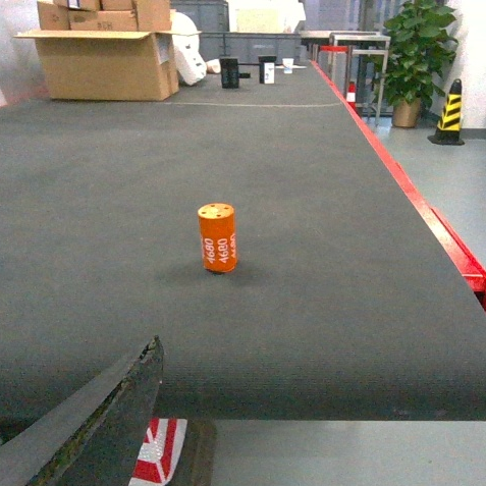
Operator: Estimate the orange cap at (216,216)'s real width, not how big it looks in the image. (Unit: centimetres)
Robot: about 4.2 centimetres
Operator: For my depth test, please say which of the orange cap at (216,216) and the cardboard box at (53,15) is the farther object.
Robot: the cardboard box
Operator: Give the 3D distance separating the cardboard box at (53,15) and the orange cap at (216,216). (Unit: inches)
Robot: about 61.2 inches
